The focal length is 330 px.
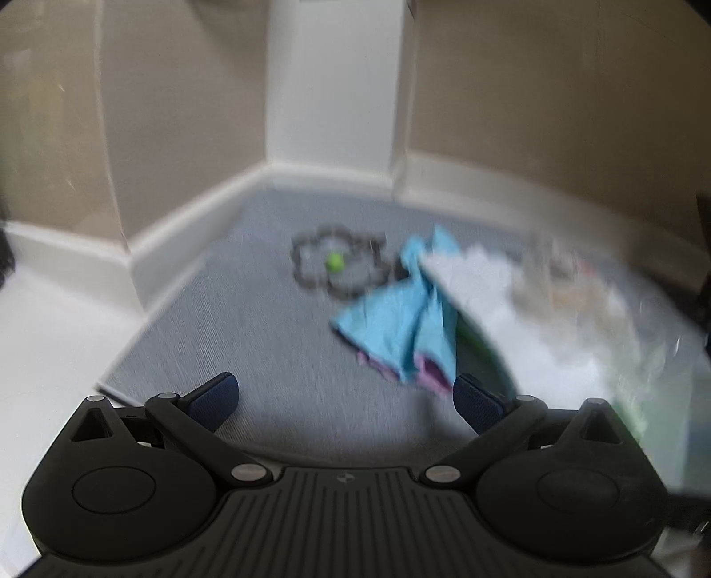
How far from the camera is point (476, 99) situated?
0.424 metres

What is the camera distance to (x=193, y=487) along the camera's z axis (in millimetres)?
52

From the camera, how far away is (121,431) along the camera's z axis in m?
0.068

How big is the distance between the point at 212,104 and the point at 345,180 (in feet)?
0.570

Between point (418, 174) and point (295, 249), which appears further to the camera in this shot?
point (418, 174)

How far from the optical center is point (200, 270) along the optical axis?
0.244m

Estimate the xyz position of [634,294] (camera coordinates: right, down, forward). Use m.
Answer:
(0.287, -0.006, 0.256)

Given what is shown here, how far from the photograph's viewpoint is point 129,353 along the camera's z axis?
0.171 m

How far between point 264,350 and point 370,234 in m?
0.146

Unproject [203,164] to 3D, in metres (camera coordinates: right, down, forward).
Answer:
(-0.141, -0.127, 0.273)

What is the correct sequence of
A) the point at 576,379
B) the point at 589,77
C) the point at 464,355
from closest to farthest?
the point at 576,379 < the point at 464,355 < the point at 589,77

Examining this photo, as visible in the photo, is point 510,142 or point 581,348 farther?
point 510,142

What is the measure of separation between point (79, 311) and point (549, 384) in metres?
0.332

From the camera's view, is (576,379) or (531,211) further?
(531,211)

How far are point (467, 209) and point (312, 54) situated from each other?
0.320 m

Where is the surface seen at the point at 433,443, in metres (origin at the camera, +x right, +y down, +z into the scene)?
(0.038, 0.069, 0.149)

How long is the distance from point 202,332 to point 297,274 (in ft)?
0.278

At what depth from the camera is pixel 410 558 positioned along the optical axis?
39 mm

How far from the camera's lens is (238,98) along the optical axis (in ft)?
0.984

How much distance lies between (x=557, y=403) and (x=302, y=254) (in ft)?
0.683

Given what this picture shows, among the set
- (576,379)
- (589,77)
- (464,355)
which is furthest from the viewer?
(589,77)

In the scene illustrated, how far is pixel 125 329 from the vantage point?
7.94 inches

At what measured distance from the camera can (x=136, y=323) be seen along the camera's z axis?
8.20 inches
